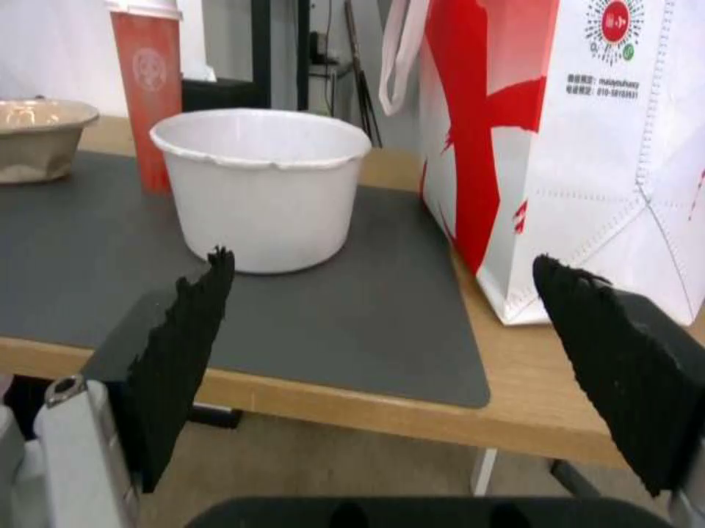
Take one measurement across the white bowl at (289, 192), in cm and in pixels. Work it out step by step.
True size ≈ 18.1 cm
Endpoints: (172, 186), (354, 196)
Apparent size = √((354 − 172)² + (196 − 186)²) = 182 px
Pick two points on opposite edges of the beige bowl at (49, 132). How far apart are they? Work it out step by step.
True size ≈ 11.5 cm
Endpoints: (49, 100), (49, 180)
Apparent size = 180 − 100 = 80 px
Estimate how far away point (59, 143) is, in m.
0.48
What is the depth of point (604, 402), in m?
0.09
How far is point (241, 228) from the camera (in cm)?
33.2
